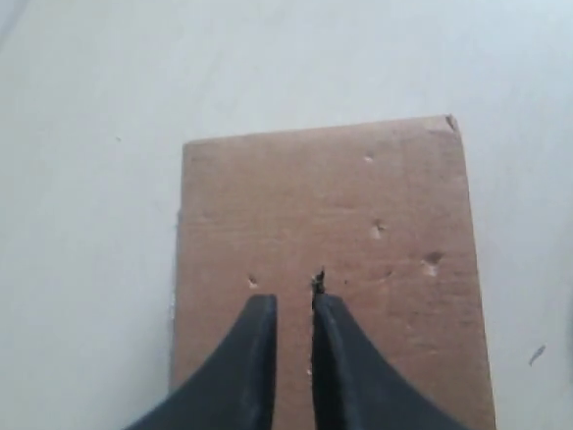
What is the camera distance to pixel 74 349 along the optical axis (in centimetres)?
34.9

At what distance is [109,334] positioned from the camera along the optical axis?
0.344 meters

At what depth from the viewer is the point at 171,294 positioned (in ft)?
1.113

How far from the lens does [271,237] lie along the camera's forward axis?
0.719 ft

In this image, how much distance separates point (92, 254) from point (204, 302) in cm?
17.6

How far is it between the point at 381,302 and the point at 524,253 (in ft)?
0.448

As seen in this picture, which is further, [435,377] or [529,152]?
[529,152]

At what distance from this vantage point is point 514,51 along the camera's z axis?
0.318 m

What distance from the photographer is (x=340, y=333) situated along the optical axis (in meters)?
0.096

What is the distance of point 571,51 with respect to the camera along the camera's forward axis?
309 millimetres

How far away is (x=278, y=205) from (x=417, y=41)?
0.624 feet

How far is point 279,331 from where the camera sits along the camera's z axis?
21.0cm

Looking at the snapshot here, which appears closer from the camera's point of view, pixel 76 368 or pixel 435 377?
pixel 435 377

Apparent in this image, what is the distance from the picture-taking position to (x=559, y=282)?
0.926ft

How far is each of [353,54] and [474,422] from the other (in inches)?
9.97

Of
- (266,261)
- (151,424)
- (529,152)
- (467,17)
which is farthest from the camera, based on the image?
(467,17)

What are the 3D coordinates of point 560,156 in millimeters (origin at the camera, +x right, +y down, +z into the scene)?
(169, -36, 297)

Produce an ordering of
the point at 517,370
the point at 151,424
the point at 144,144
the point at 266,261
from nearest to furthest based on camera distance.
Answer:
1. the point at 151,424
2. the point at 266,261
3. the point at 517,370
4. the point at 144,144

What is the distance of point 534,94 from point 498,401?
0.189 m

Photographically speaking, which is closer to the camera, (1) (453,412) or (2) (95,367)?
(1) (453,412)

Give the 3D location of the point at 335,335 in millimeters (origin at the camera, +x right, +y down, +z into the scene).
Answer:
(9, 23, 95)

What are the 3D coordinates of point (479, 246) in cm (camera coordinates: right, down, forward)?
(11.8, 1.9, 29.7)

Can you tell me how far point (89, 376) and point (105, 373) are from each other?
0.039 ft
